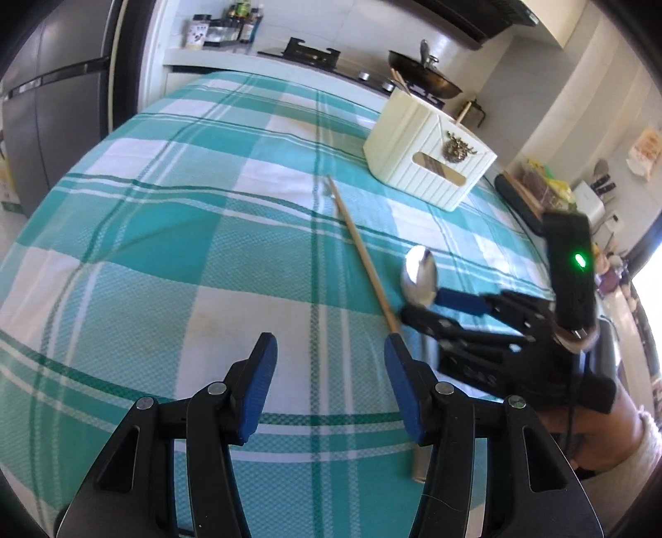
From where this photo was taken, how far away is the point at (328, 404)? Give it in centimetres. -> 13.7 cm
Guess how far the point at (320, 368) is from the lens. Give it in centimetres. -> 15.0 cm
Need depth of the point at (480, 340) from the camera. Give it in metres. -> 0.121 m
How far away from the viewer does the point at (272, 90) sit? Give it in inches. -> 17.8 in
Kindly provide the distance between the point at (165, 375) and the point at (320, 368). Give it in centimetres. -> 9.2 cm
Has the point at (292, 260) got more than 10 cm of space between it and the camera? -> yes
